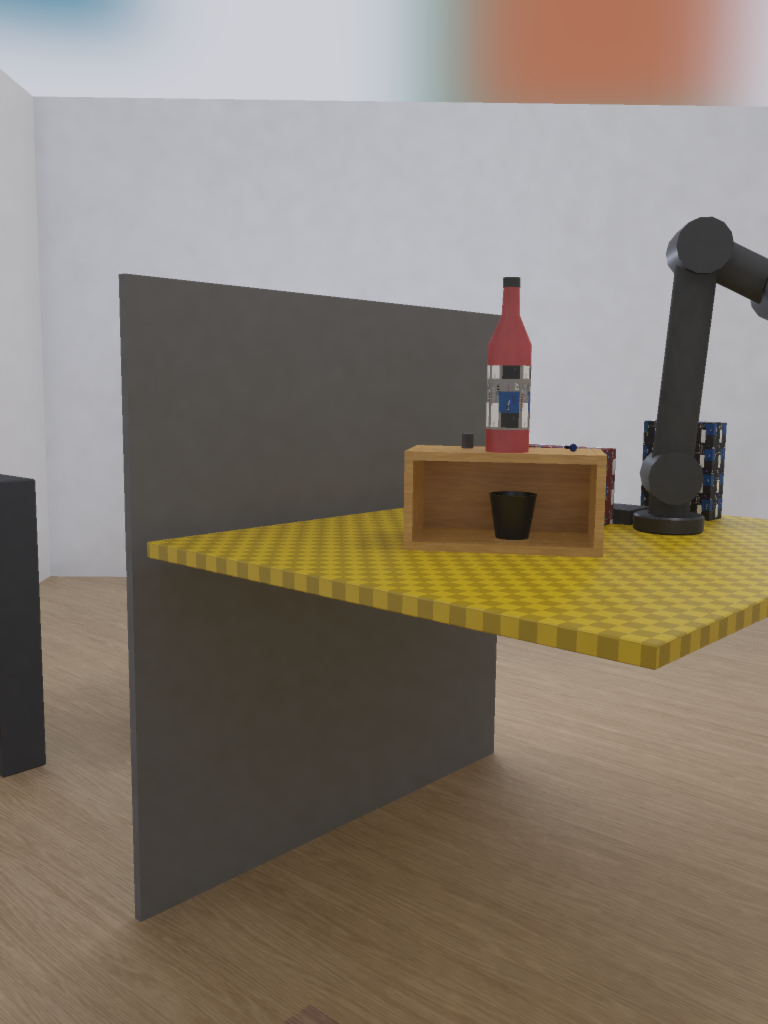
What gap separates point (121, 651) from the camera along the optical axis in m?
3.707

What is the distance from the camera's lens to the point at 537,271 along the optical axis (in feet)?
16.243

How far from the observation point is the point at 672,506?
188.5 cm

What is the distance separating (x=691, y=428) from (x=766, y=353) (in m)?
3.526

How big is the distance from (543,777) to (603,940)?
75.8 cm

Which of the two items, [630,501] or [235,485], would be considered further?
[630,501]

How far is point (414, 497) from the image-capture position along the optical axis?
1.678m

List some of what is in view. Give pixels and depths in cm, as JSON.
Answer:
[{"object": "cup", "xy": [512, 514], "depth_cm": 167.8}]

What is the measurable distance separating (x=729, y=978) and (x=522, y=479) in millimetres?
972

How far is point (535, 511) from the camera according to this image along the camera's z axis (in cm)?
180.0

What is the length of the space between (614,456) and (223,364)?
0.837m

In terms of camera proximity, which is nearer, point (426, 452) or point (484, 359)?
point (426, 452)

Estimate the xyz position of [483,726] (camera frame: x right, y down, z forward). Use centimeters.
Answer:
(28.2, 60.8, 266.4)

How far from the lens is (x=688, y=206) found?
4.914 m

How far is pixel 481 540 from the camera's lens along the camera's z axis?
1684 mm

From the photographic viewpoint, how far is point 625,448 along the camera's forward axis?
507.8 centimetres

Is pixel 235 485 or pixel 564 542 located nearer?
pixel 564 542

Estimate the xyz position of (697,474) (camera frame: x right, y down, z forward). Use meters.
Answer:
(0.618, -0.074, 1.854)
